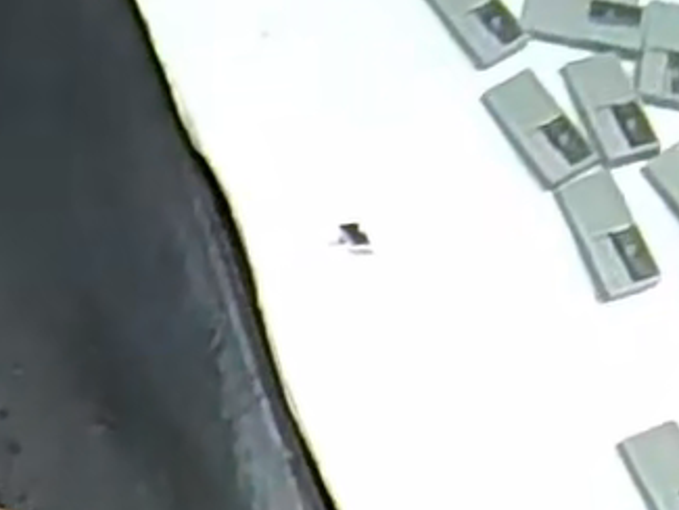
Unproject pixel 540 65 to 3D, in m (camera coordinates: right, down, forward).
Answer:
(0.046, -0.043, 0.313)

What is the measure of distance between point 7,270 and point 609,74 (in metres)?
0.139

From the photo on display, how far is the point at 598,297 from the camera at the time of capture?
0.295 meters

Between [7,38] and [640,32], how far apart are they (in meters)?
0.143

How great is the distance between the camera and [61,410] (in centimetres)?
27.2

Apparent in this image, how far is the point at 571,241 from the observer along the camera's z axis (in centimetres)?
30.0

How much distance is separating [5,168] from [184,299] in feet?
0.161

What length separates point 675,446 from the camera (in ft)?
0.913

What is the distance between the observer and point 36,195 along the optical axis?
0.954ft

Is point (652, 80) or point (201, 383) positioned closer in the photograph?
point (201, 383)

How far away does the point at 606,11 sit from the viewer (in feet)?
1.046

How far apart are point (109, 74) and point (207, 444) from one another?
0.085 meters

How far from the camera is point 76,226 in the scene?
0.288 m

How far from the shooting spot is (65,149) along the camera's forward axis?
295 millimetres

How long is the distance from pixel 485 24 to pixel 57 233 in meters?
0.108

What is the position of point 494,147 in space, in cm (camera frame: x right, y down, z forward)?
(3.4, -2.4, 30.6)

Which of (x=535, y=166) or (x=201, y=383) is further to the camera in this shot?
(x=535, y=166)

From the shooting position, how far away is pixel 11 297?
0.282 meters

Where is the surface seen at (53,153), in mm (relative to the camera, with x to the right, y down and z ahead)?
(-61, -22, 295)

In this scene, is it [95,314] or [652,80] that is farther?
[652,80]
